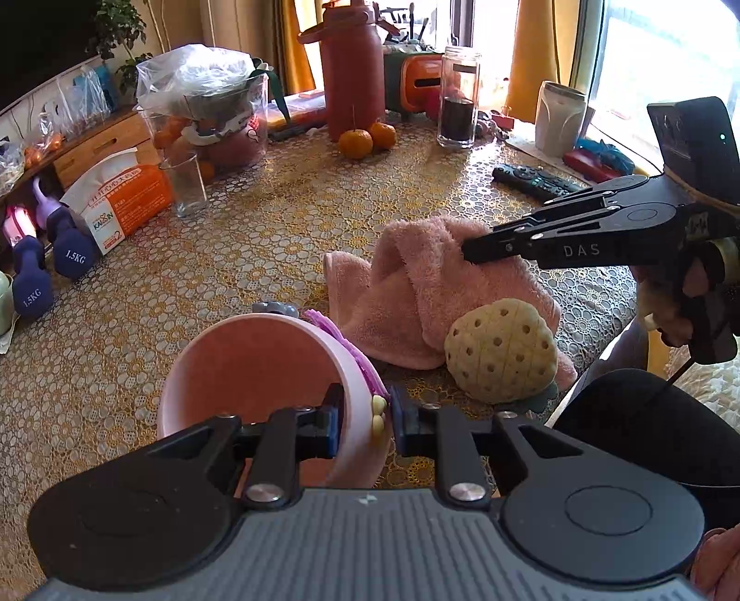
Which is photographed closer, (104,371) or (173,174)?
(104,371)

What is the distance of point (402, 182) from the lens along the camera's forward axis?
1.430ft

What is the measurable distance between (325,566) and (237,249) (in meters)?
0.351

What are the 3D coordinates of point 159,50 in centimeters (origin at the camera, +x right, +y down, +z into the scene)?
(-97.7, -121.9, 106.7)

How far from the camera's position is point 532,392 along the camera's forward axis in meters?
0.194

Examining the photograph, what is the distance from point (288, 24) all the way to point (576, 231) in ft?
5.179

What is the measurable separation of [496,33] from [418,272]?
288.2 cm

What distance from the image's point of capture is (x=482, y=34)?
79.98 inches

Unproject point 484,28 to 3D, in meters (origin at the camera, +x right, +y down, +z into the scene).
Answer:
(0.956, -2.246, 1.980)

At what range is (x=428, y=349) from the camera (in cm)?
24.0

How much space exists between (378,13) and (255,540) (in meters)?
0.614

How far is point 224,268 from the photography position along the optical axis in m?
0.330

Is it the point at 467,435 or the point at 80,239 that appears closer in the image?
the point at 467,435

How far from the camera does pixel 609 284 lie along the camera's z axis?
0.307 metres

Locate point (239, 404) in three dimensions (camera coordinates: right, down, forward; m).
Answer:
(-0.062, 0.048, 0.159)

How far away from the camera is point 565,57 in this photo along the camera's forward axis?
0.766 metres

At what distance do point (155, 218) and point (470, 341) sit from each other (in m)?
0.435

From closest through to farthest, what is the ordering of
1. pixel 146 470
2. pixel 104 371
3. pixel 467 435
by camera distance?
pixel 146 470
pixel 467 435
pixel 104 371

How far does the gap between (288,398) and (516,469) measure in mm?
123

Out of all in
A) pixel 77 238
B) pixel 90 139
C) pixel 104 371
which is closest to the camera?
pixel 104 371

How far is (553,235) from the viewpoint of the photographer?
160 millimetres

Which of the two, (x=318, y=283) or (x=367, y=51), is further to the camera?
(x=367, y=51)

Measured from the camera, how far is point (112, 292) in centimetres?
31.2
